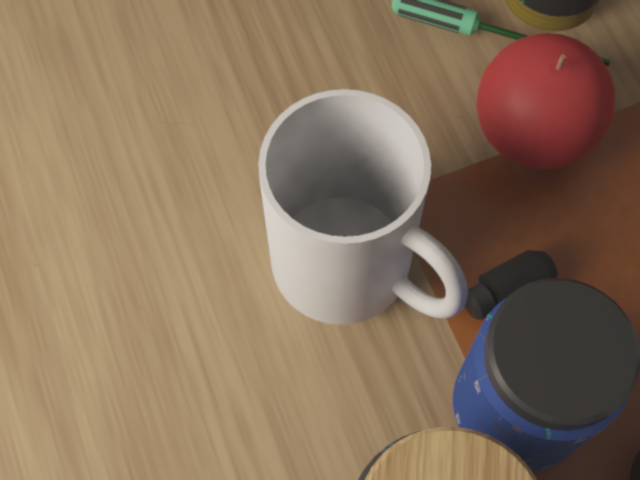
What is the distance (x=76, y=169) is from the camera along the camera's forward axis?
1.821 ft

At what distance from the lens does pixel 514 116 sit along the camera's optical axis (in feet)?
1.655

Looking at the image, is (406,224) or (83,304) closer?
(406,224)

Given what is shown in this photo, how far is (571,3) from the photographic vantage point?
564 mm

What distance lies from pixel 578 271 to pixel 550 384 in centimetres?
14.6

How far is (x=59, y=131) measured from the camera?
1.853 feet

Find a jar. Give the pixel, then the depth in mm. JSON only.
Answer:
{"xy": [548, 370], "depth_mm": 400}

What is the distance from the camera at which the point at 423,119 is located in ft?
1.860

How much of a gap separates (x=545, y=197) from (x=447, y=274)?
0.457 ft

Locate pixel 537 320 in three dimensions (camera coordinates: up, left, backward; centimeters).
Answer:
(-3.4, -9.1, -40.9)

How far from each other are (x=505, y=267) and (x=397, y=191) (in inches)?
2.73

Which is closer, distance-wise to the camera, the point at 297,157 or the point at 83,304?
the point at 297,157

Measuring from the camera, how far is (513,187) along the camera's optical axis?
0.549 meters

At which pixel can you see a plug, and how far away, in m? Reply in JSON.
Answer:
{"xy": [508, 281], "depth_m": 0.502}

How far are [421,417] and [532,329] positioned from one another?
0.371ft

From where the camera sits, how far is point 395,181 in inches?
19.48

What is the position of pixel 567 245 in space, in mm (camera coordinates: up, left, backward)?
(-3, -136, -536)

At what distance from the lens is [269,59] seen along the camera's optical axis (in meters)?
0.583

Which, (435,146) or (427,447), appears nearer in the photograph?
(427,447)
